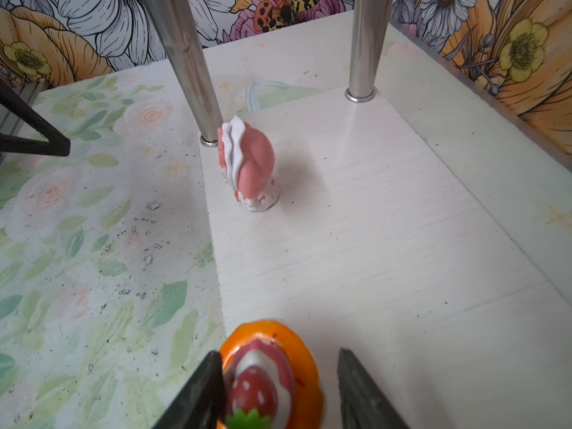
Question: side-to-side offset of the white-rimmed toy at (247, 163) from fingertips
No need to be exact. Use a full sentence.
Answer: To be in line with the white-rimmed toy at (247, 163), the fingertips should slide 18 millimeters left.

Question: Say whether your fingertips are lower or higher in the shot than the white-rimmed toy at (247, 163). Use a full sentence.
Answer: The fingertips are lower in the shot.

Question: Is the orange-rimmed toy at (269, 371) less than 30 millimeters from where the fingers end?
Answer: Yes.

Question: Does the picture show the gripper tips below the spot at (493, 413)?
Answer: No.

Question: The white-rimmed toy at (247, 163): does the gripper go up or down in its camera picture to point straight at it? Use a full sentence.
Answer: In this camera frame, the fingers aim at the white-rimmed toy at (247, 163) once they move up.

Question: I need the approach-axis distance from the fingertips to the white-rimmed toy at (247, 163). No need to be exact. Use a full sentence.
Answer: The approach depth from the fingertips to the white-rimmed toy at (247, 163) is about 90 millimeters.

